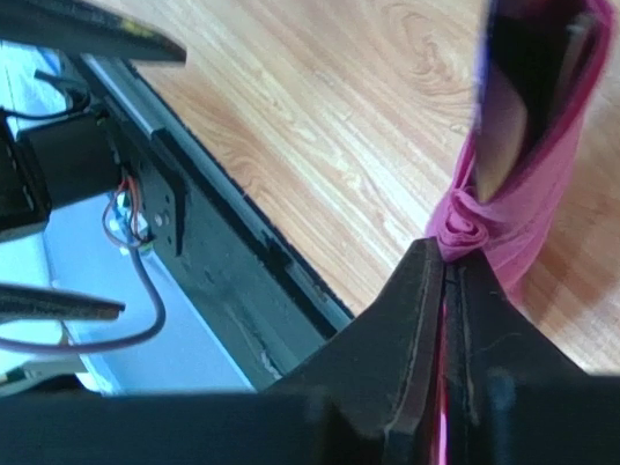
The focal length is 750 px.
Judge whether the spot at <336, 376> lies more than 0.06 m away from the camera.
yes
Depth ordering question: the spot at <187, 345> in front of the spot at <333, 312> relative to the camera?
no
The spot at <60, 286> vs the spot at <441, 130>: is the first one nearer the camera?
no
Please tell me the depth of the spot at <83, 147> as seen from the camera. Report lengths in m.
0.569 m
